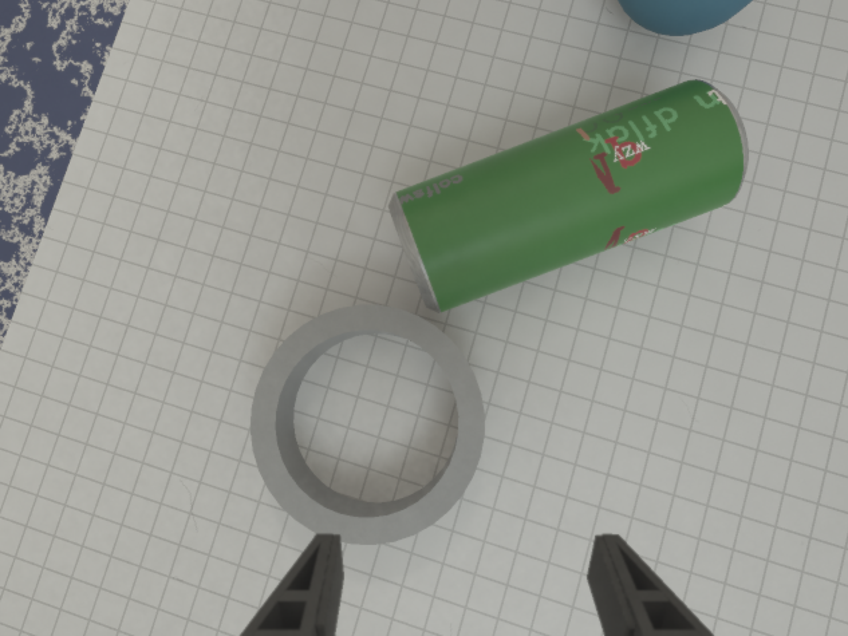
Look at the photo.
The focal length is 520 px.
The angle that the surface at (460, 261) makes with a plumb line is 58 degrees.
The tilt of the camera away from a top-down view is 7 degrees.
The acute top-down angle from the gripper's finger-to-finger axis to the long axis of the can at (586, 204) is 21 degrees.
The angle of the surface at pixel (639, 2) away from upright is 2 degrees.
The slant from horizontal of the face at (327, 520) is 0 degrees.
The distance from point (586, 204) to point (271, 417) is 6 inches.
